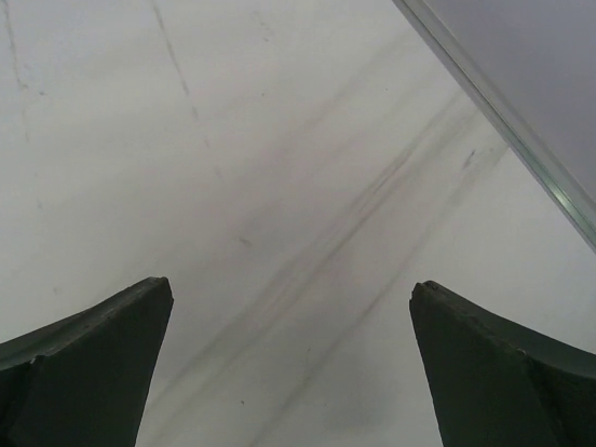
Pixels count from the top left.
- nearer item, the spot at pixel column 549, row 85 vs the spot at pixel column 255, row 319: The spot at pixel column 255, row 319.
- the spot at pixel column 378, row 167 vs the spot at pixel column 294, row 392 depth delta: 7 cm.
- distance from camera to the spot at pixel column 23, row 157: 23 cm.
